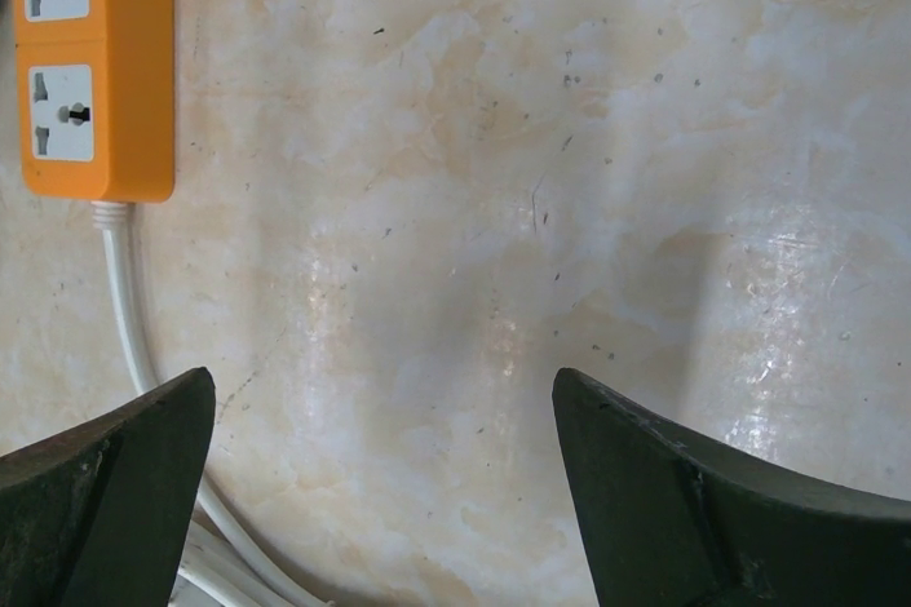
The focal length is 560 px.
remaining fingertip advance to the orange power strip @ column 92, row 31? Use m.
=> 0.116 meters.
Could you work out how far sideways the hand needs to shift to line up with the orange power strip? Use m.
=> 0.103 meters left.
